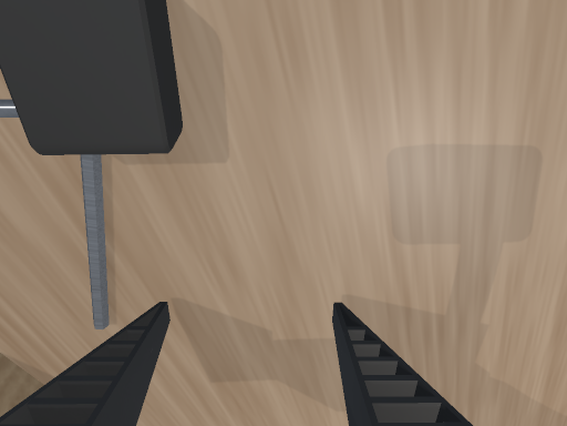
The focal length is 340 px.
As the crow flies, the plug at <91, 75> to point <391, 201> is 9.8 cm.
As the crow flies, point <251, 142> to point <558, 287> is 15.3 cm.
As the crow flies, point <216, 117> to point <544, 338> is 19.3 cm.
As the crow flies, point <58, 346> to point <459, 296> is 17.7 cm.
From where the picture was taken, the plug at <91, 75> is about 7.3 cm away.
